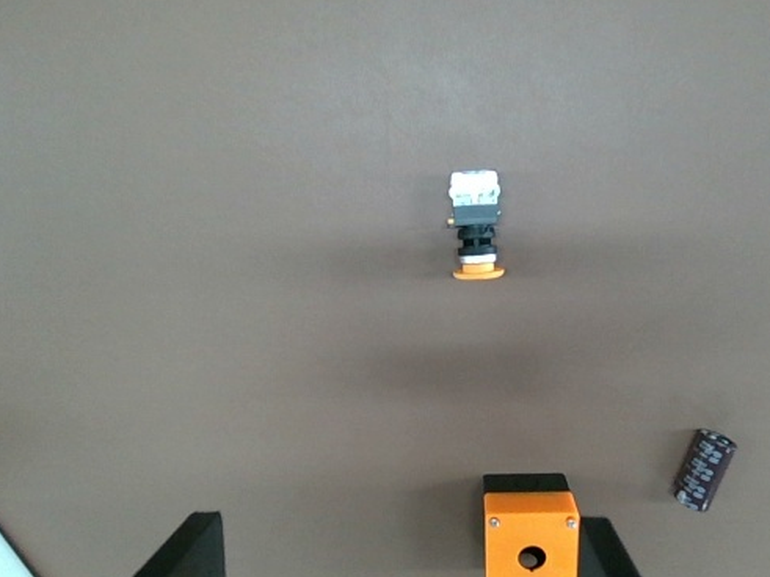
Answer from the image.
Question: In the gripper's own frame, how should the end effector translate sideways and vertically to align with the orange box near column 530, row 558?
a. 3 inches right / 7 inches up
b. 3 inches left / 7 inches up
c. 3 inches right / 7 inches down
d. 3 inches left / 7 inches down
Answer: c.

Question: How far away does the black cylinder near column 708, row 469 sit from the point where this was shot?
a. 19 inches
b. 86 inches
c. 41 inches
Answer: a.

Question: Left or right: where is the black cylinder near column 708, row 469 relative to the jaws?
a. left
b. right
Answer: b.

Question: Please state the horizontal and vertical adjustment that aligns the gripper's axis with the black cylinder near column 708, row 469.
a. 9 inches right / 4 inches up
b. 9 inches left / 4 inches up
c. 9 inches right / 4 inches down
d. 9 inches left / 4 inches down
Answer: c.

